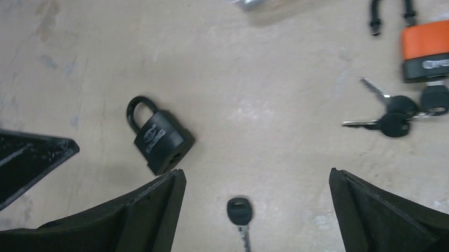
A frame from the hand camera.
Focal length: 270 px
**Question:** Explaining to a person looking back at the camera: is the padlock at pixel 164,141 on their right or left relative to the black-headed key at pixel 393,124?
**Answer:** right

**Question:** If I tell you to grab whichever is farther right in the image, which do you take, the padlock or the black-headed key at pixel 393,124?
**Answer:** the black-headed key

